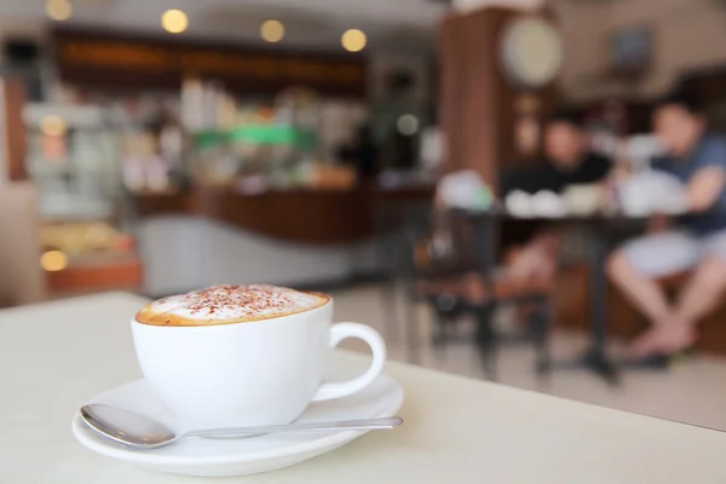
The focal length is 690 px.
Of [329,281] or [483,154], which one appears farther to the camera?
[329,281]

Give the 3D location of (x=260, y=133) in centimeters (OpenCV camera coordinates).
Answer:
(-88, -93, 588)

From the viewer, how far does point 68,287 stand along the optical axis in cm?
306

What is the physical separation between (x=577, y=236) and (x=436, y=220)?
1.20 meters

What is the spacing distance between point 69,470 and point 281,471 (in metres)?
0.15

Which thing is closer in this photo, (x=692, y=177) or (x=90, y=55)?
(x=692, y=177)

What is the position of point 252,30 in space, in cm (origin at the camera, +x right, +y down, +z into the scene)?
(-124, -236, 768)

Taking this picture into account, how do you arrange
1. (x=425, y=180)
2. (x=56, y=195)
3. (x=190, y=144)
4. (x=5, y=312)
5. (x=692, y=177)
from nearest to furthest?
(x=5, y=312) < (x=692, y=177) < (x=56, y=195) < (x=190, y=144) < (x=425, y=180)

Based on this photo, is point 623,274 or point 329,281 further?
point 329,281

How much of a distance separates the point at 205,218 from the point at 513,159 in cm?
251

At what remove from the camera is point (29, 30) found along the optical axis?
699 cm

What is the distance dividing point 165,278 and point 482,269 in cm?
313

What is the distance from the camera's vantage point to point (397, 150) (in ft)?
30.5

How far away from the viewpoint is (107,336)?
36.7 inches

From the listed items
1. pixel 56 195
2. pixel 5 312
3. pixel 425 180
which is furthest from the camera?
pixel 425 180

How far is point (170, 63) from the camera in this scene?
24.9ft

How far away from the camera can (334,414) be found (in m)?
0.56

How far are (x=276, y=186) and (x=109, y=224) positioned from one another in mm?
1522

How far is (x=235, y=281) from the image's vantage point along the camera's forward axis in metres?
5.96

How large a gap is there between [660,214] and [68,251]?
3.04m

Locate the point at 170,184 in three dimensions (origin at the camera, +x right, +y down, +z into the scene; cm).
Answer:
(-167, -50, 593)

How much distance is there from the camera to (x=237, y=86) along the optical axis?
7992 mm

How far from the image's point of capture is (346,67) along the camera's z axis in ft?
28.9
